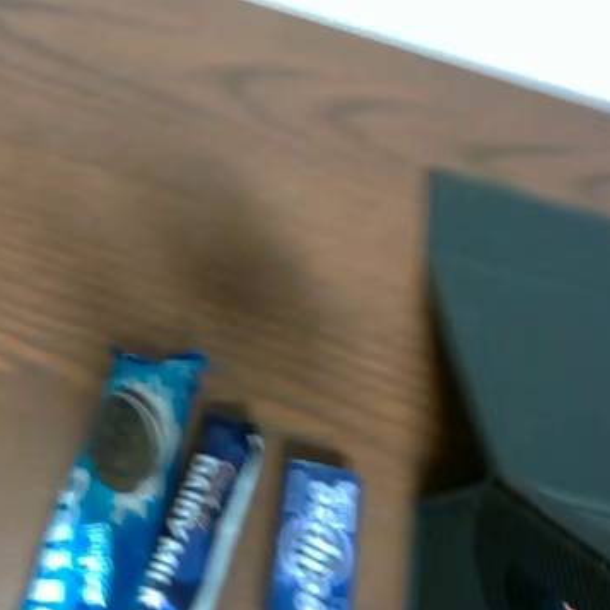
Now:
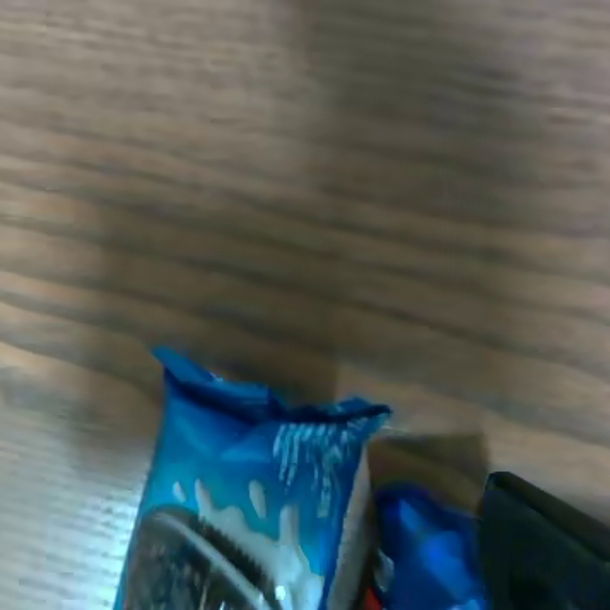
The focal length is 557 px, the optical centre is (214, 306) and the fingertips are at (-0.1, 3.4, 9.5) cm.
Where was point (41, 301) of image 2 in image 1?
[52, 328]
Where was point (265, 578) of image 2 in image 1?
[157, 412]
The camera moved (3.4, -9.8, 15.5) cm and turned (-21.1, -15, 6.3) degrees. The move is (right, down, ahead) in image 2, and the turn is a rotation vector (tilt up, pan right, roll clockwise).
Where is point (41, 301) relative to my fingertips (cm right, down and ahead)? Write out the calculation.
Same point in image 1: (52, 328)
Lens distortion: small
With the camera's turn undone = (52, 328) rotated by (21.1, 15, -6.3) degrees = (191, 129)
Parallax in y = 129 − 301 = -172 px
Pixels from centre = 129 − 306 = -177 px
Depth = (focal length × move down − pixels from centre × move ahead) / parallax = (557 × (-9.8) − (-177) × 15.5) / (-172) = (-5458.6 − (-2743.5)) / (-172) = -2715.1 / (-172) = 15.8 cm
Right of the camera = (x − centre x) × depth / focal length = (41 − 214) × 15.8 / 557 = -4.9 cm
Down from the camera = (y − centre y) × depth / focal length = (301 − 306) × 15.8 / 557 = -0.1 cm
Offset = (right, down, depth) − fingertips = (-4.9, -0.1, 15.8) − (-0.1, 3.4, 9.5) = (-4.8, -3.5, 6.3) cm
Between the fingers? no
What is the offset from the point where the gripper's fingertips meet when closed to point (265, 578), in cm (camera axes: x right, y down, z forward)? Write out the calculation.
Same point in image 1: (157, 412)
Lens distortion: small
With the camera's turn undone = (157, 412) rotated by (21.1, 15, -6.3) degrees = (306, 201)
Parallax in y = 201 − 578 = -377 px
Pixels from centre = 201 − 306 = -105 px
Depth = (focal length × move down − pixels from centre × move ahead) / parallax = (557 × (-9.8) − (-105) × 15.5) / (-377) = (-5458.6 − (-1627.5)) / (-377) = -3831.1 / (-377) = 10.2 cm
Right of the camera = (x − centre x) × depth / focal length = (265 − 214) × 10.2 / 557 = 0.9 cm
Down from the camera = (y − centre y) × depth / focal length = (578 − 306) × 10.2 / 557 = 5.0 cm
Offset = (right, down, depth) − fingertips = (0.9, 5.0, 10.2) − (-0.1, 3.4, 9.5) = (1.0, 1.6, 0.7) cm
Between the fingers? maybe
